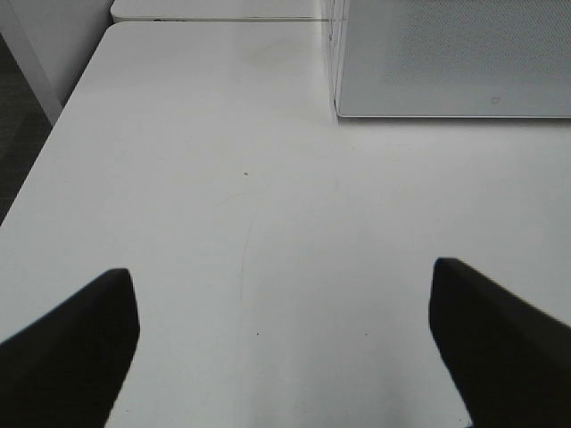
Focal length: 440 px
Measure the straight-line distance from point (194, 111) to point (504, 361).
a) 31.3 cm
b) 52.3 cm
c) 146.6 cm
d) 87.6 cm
b
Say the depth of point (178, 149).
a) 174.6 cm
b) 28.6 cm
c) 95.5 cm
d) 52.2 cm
d
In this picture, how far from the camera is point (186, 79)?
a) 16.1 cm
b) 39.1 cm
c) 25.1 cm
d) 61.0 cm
d
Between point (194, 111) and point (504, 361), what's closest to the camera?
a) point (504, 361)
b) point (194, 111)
a
